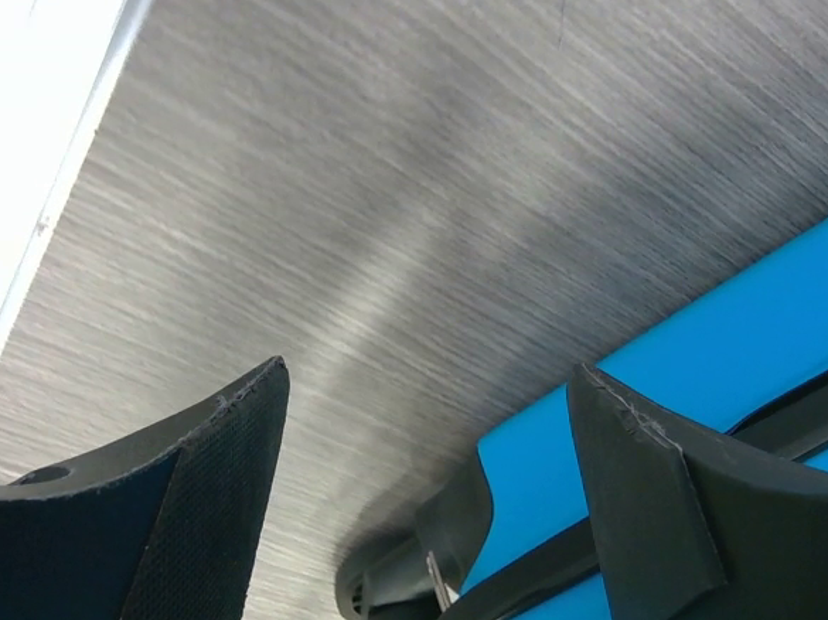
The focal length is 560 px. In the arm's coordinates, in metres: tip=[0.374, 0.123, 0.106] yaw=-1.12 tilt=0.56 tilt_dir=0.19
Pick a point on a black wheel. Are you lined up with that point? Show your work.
Black wheel: at (408, 619)
Going straight down, the gripper lands at: (401, 275)
Gap right in the picture ≈ -0.005 m
Gap up in the picture ≈ -0.143 m
Picture right, in the arm's axes = (cos(yaw), sin(yaw)) = (cos(-1.12), sin(-1.12)) = (0.436, -0.900)
Picture up, in the arm's axes = (-sin(yaw), cos(yaw)) = (0.900, 0.436)
Move = gap right · picture right + gap up · picture up = -0.005 · (0.436, -0.900) + (-0.143) · (0.900, 0.436) = (-0.131, -0.058) m
Goal = tip + move = (0.374, 0.123) + (-0.131, -0.058) = (0.243, 0.065) m
Length of the move = √((-0.131)² + (-0.058)²) = 0.143 m
Lined up (within 0.02 m)? 0.143 ≥ 0.02, so no
